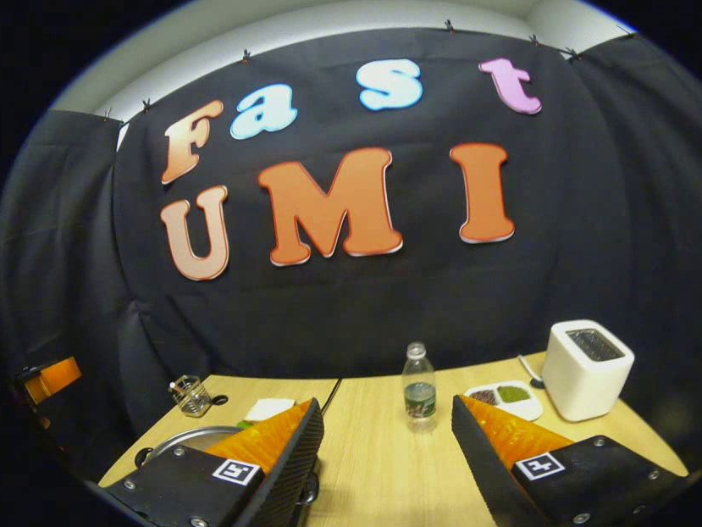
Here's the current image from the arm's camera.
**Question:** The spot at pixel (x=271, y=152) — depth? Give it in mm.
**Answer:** 708 mm

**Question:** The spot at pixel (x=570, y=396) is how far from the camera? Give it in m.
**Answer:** 0.302 m

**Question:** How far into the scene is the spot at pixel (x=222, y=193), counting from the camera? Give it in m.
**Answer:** 0.731 m

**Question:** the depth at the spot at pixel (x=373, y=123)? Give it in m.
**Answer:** 0.658 m

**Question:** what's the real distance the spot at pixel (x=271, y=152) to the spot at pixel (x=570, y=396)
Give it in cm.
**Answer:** 97.0 cm

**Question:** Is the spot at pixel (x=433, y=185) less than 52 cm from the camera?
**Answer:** no

